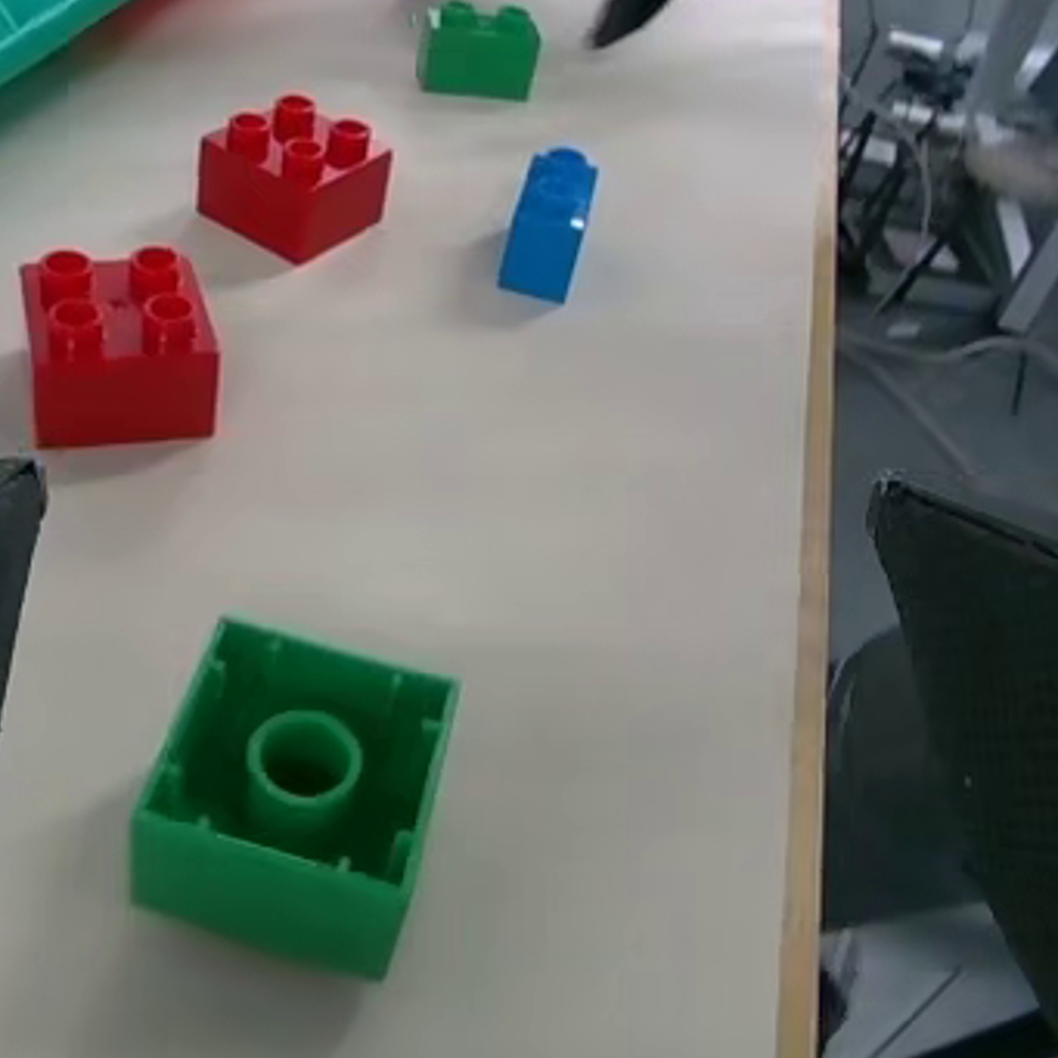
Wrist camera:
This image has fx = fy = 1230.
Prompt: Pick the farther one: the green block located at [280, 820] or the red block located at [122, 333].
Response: the red block

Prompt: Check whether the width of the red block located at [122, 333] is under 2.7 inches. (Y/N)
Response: Y

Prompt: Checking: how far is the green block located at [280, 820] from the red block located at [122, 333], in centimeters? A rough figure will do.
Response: 10 centimeters

